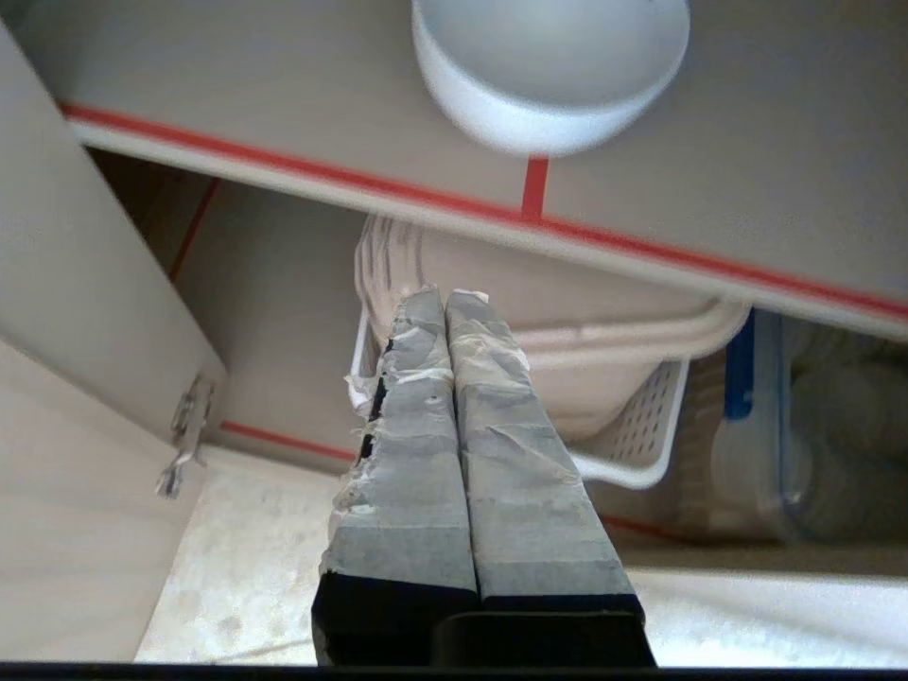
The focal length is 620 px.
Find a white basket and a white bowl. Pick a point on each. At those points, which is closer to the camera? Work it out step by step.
White basket: at (629, 469), depth ≈ 47.4 cm
White bowl: at (545, 69), depth ≈ 28.7 cm
Depths: 28.7 < 47.4
Closer: white bowl
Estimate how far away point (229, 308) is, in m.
0.714
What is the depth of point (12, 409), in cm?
29.6
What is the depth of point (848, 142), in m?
0.311
